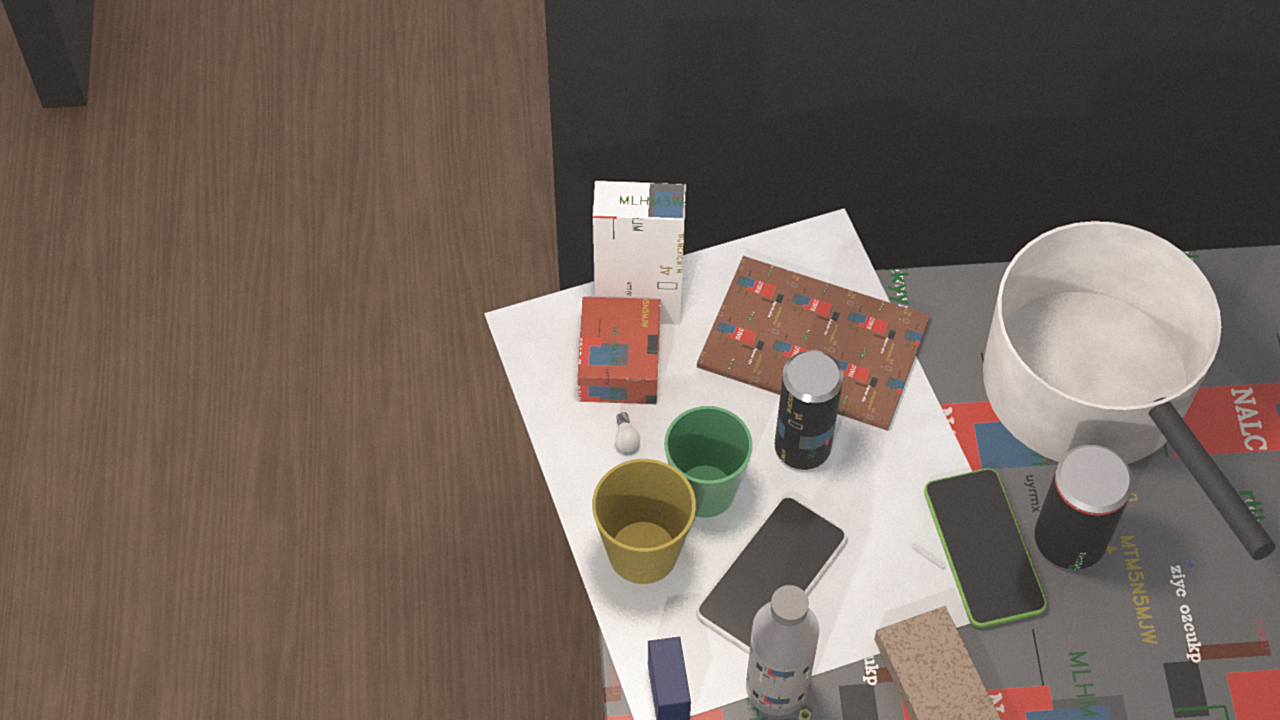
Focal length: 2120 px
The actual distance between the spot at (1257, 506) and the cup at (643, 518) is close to 0.56 metres.
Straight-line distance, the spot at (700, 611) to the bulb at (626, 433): 0.18 metres.
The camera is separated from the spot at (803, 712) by 1.83 metres.
